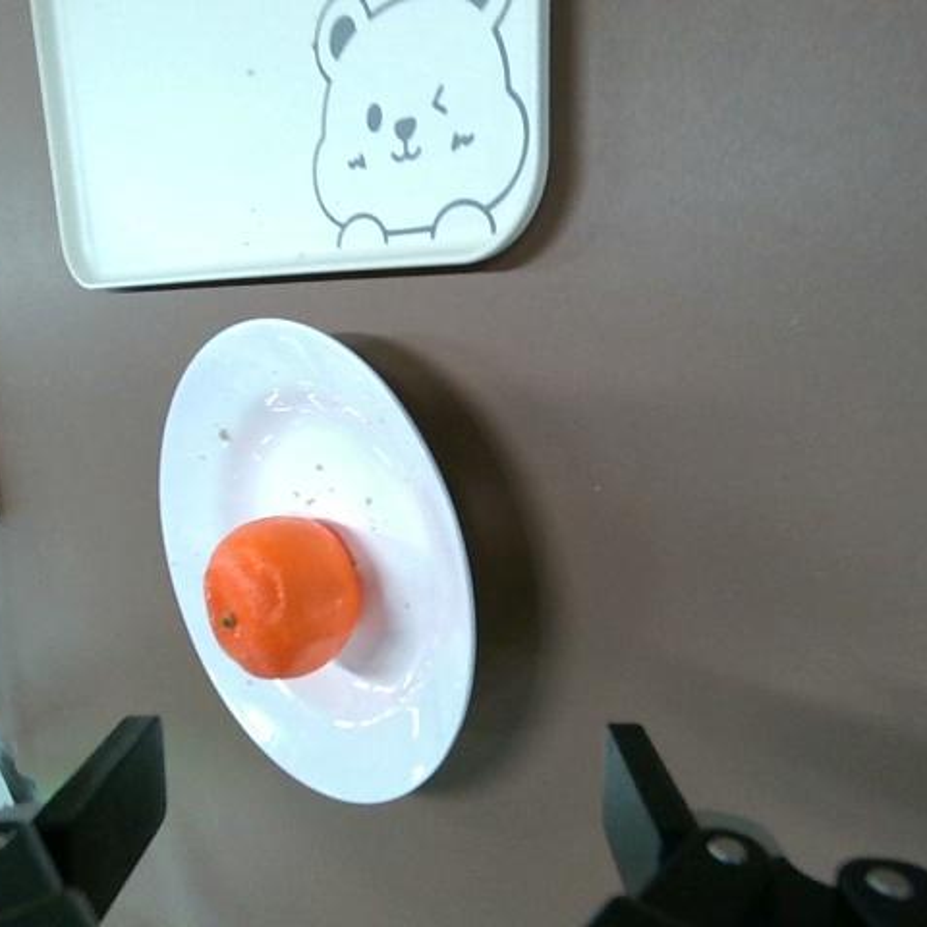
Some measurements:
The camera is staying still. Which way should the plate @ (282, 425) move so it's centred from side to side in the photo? Right.
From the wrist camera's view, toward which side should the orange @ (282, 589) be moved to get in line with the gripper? Right.
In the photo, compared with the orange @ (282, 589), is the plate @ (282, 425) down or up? Up.
